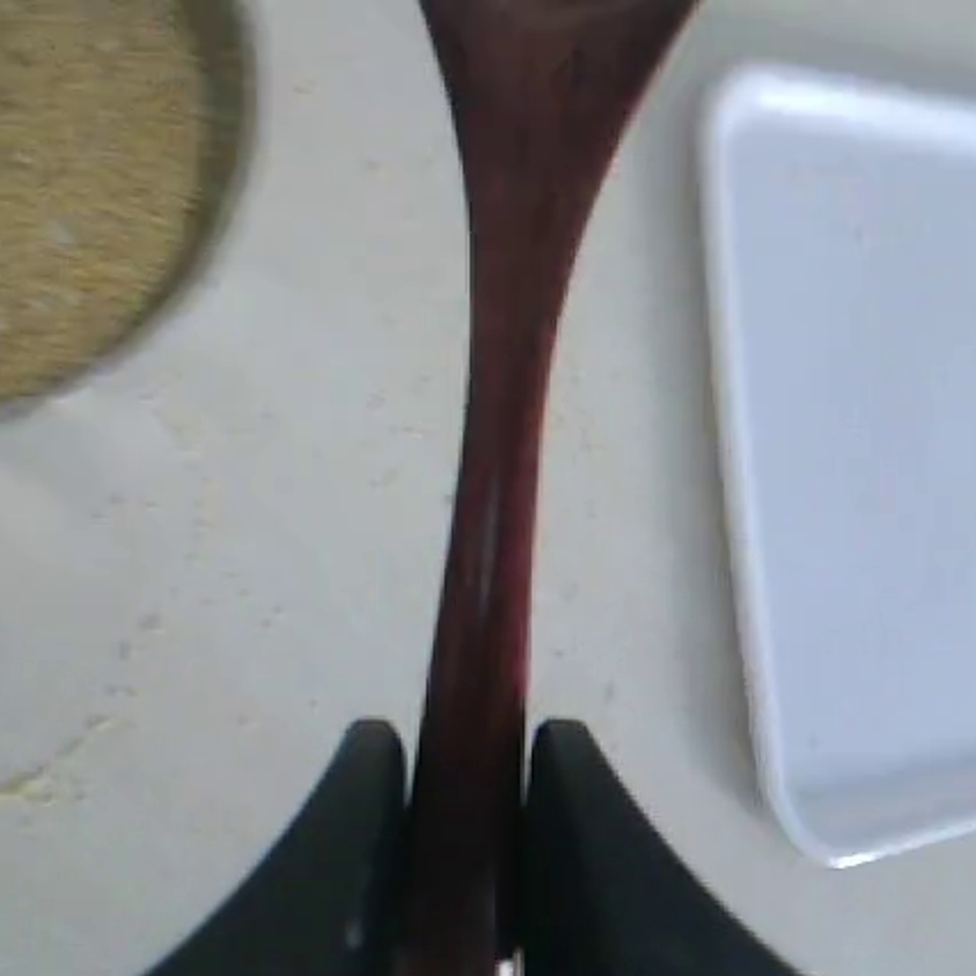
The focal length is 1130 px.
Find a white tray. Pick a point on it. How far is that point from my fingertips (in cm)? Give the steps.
Where the fingertips would meet: at (466, 802), depth ≈ 12.0 cm
White tray: at (931, 560), depth ≈ 39.7 cm
Forward = object depth - fingertip depth = 39.7 - 12.0 = 27.7 cm
Right of the fingertips ≈ 16.1 cm
Down from the fingertips ≈ -1.2 cm
Total distance = √(forward² + right² + down²) = √(27.7² + 16.1² + (-1.2)²) = 32.1 cm
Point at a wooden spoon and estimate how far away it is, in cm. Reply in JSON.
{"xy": [546, 74], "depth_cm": 11.4}
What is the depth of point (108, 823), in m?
0.257
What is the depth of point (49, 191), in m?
0.223
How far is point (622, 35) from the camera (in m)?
0.115
